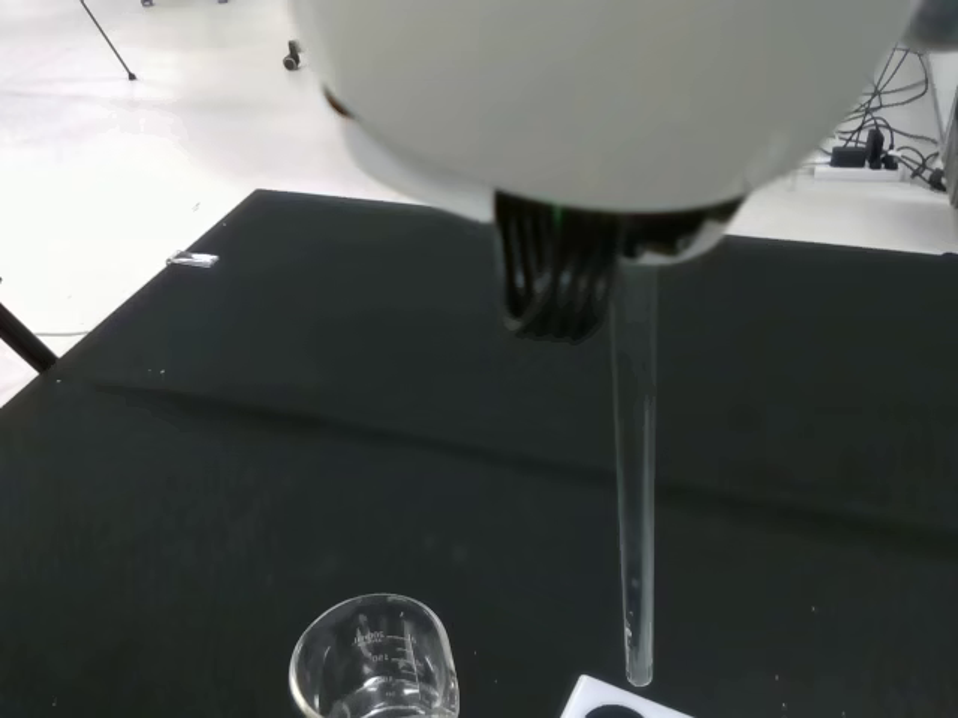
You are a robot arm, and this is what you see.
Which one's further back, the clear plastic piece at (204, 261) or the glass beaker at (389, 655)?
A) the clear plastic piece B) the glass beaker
A) the clear plastic piece
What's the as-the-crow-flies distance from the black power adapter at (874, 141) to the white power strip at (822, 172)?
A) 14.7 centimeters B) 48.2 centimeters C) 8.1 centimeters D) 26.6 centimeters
A) 14.7 centimeters
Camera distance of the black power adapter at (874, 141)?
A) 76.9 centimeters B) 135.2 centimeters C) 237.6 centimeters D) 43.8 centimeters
C) 237.6 centimeters
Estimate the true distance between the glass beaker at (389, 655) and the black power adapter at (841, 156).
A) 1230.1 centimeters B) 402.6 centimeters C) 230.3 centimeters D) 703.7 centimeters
C) 230.3 centimeters
